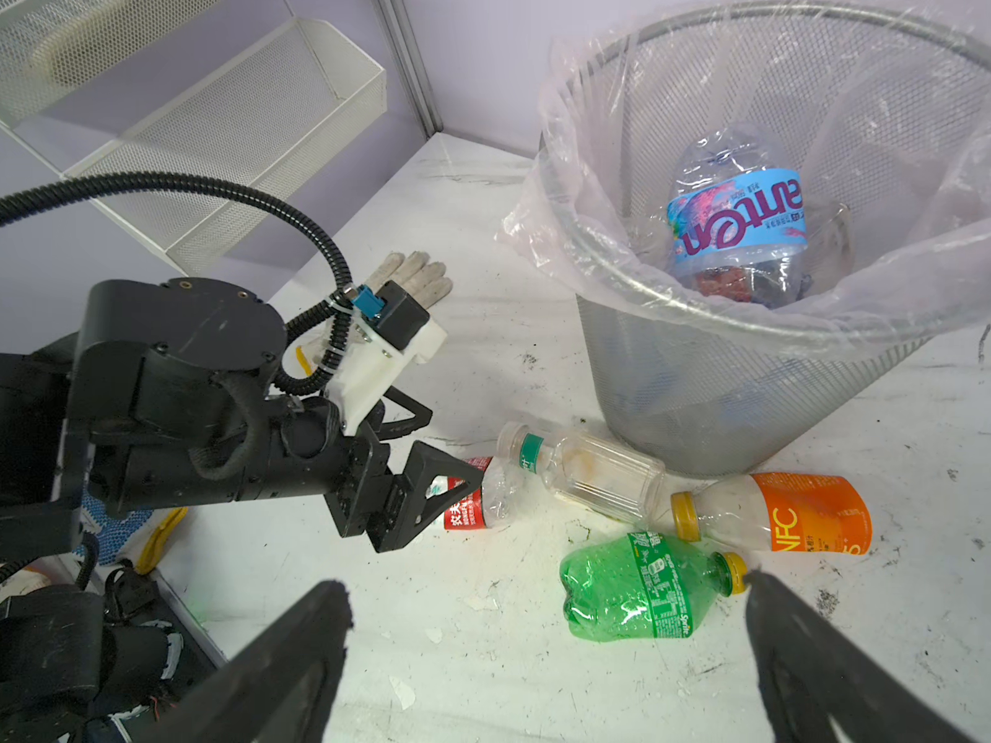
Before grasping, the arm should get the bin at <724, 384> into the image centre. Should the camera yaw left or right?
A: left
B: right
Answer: B
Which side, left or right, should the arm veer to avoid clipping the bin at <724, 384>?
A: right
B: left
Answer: B
